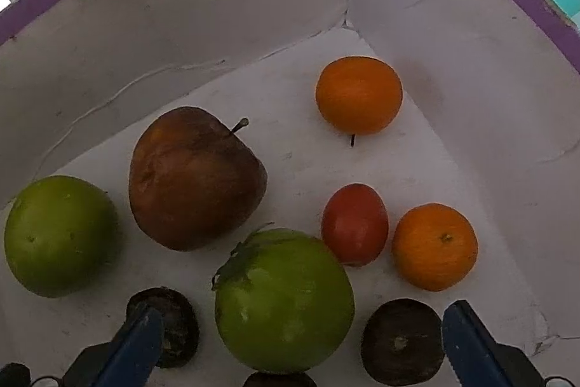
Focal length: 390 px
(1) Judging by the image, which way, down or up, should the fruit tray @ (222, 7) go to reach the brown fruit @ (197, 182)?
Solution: Down.
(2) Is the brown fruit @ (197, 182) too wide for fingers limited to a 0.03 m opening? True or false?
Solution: True.
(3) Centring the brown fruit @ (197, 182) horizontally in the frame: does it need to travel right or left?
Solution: Right.
